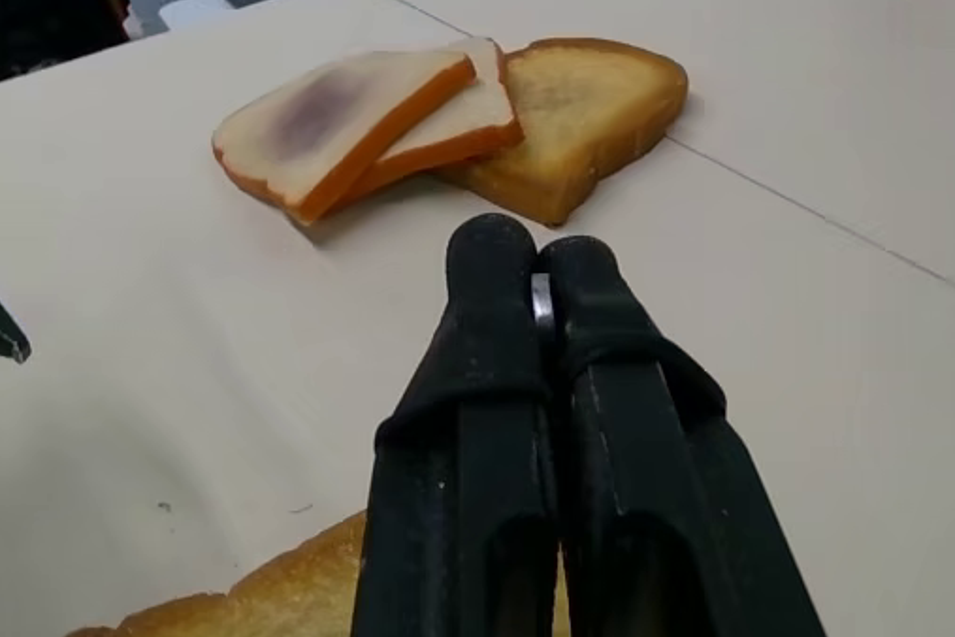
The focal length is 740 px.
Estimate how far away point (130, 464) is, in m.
0.237
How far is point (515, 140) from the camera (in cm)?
32.0
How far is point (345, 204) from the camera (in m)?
0.330
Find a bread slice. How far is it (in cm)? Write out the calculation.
Position in the image: (298, 146)
Edges: (247, 191), (402, 53)
Span in the image = √((402 - 247)² + (191 - 53)²) = 208 px
True span ≈ 10.2 cm
Depth = focal length · true span / span in the image = 740 · 10.2 / 208 = 36.3 cm
